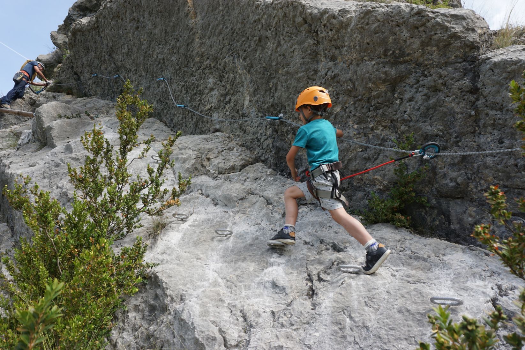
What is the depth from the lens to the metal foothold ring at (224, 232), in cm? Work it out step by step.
Edges: (214, 231), (232, 233)
Physical size across the view ≈ 20.4 cm
Size in pixels = sqrt((232 - 214)^2 + (233 - 231)^2) = 18 px
Focal length ≈ 330 px
Depth = focal length * physical size / size in pixels = 330 * 20.4 / 18 = 374.0 cm
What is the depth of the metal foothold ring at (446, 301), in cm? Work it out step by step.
Edges: (429, 300), (463, 302)
Physical size across the view ≈ 24.1 cm
Size in pixels = sqrt((463 - 429)^2 + (302 - 300)^2) = 34 px
Depth = focal length * physical size / size in pixels = 330 * 24.1 / 34 = 233.9 cm
